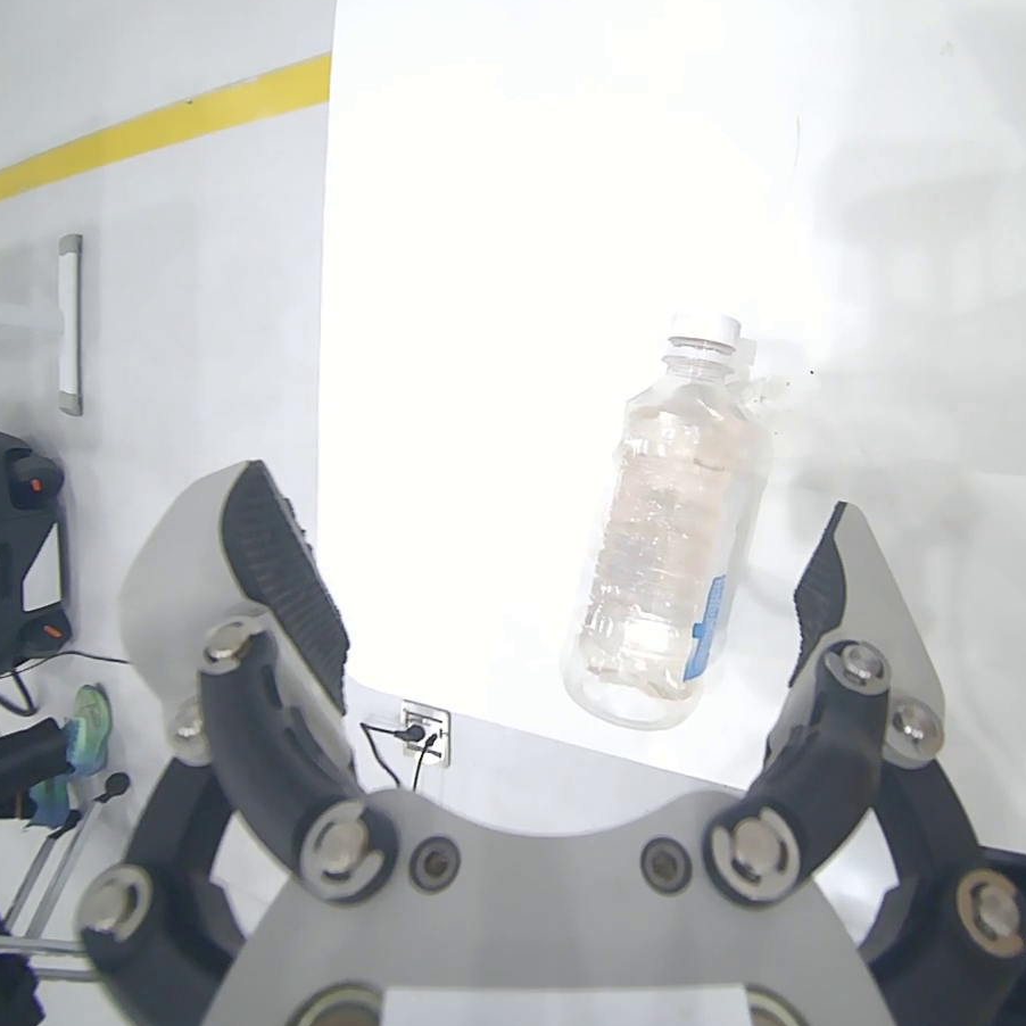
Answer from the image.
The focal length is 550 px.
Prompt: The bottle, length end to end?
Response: About 0.213 metres.

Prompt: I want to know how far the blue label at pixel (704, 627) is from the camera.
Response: Roughly 0.237 metres.

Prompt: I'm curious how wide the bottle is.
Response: It measures about 0.066 metres.

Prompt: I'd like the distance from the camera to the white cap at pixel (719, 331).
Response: Around 0.252 metres.

